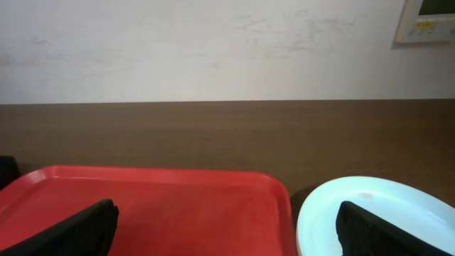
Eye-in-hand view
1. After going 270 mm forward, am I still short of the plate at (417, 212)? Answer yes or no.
No
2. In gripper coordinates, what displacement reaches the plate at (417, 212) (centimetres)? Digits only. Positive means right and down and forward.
22.4, 13.2, 13.2
